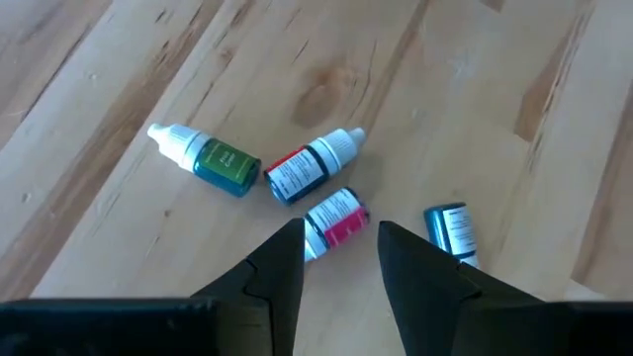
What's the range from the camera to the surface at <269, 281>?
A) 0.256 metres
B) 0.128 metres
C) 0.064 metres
C
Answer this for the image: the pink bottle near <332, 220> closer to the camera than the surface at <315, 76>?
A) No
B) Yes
B
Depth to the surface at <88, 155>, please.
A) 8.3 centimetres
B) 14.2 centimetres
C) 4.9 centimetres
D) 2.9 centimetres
B
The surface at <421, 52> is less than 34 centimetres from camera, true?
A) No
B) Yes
B
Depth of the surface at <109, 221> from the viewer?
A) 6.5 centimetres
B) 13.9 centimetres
B
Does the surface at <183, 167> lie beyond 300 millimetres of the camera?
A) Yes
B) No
B
